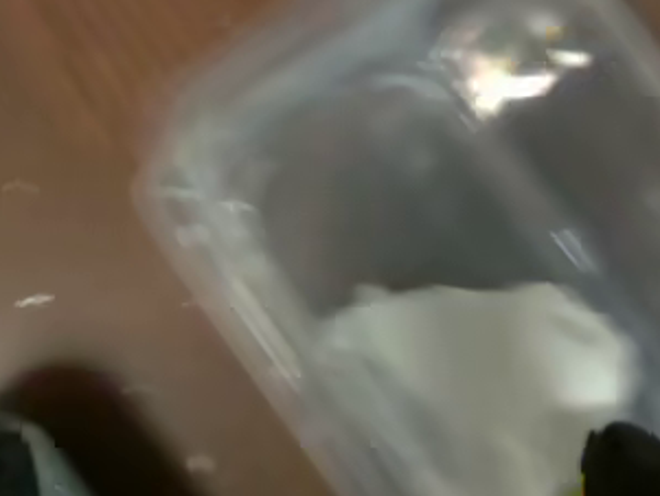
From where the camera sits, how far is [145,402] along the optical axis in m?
0.273

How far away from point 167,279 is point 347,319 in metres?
0.072

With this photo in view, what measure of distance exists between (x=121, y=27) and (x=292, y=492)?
0.200 meters

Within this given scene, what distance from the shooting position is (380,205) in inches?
11.82

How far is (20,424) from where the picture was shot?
262 mm

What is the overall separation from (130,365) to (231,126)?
10.3cm

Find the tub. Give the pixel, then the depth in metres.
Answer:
(520, 104), 0.320 metres

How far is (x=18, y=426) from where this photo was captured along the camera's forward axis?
26.2 cm

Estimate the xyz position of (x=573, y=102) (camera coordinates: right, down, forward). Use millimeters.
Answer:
(111, -67, 326)

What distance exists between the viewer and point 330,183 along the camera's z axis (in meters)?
0.296

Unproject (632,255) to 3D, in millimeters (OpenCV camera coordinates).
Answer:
(134, 3, 322)

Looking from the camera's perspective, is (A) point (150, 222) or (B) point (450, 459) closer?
(B) point (450, 459)

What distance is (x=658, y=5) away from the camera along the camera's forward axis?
13.45 inches

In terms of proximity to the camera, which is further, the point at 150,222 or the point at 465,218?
the point at 465,218

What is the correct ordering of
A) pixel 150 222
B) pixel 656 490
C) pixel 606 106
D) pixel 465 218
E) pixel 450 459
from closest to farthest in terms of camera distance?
pixel 656 490
pixel 450 459
pixel 150 222
pixel 465 218
pixel 606 106

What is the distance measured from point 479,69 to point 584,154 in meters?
0.061

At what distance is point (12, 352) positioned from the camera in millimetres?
266

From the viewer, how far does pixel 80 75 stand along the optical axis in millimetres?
283
